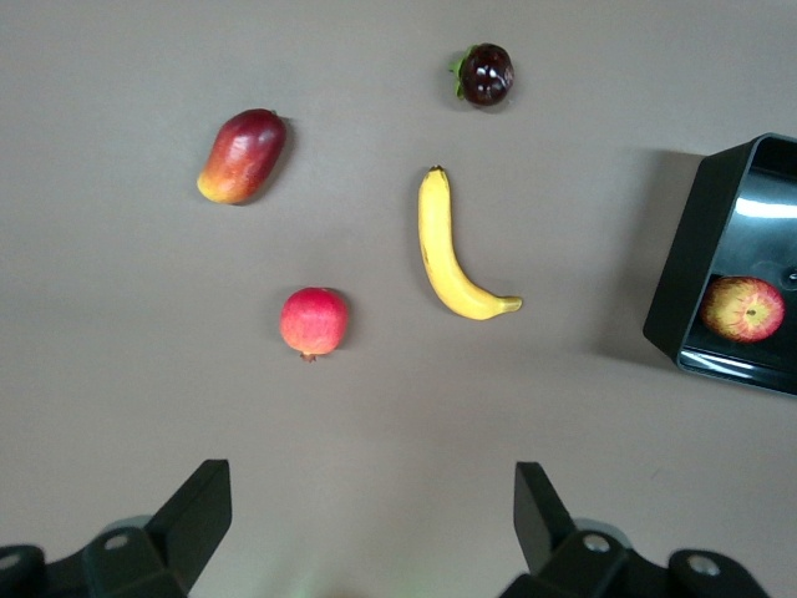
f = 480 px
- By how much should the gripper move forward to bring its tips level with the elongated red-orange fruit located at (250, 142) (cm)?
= 36.9
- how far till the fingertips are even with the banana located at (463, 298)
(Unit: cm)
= 39.7
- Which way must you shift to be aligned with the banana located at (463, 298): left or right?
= right
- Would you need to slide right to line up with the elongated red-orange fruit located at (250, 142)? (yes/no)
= no
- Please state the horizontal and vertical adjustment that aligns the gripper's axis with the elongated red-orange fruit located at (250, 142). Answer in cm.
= 15.2 left and 20.4 up
